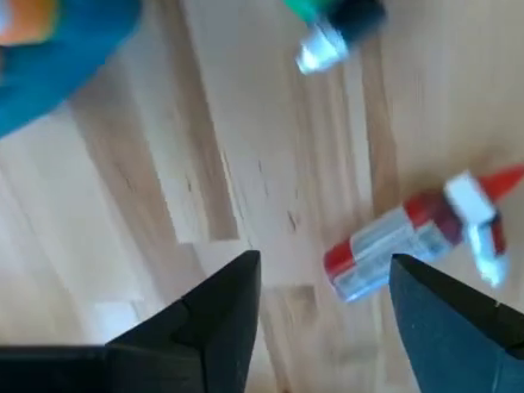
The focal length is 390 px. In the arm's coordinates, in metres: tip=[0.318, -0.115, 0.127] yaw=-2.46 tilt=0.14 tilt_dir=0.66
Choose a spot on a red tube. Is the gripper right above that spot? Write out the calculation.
Red tube: at (420, 231)
Where the gripper would land: (346, 163)
Gap right in the picture ≈ 0.043 m
Gap up in the picture ≈ -0.034 m
Picture right, in the arm's axes = (cos(yaw), sin(yaw)) = (cos(-2.46), sin(-2.46)) = (-0.777, -0.630)
Picture up, in the arm's axes = (-sin(yaw), cos(yaw)) = (0.630, -0.777)
Move = gap right × picture right + gap up × picture up = 0.043 × (-0.777, -0.630) + (-0.034) × (0.630, -0.777) = (-0.055, -0.001) m
Target = tip + move = (0.318, -0.115) + (-0.055, -0.001) = (0.263, -0.116) m
Length of the move = √((-0.055)² + (-0.001)²) = 0.055 m
Lined up (within 0.02 m)? 0.055 ≥ 0.02, so no
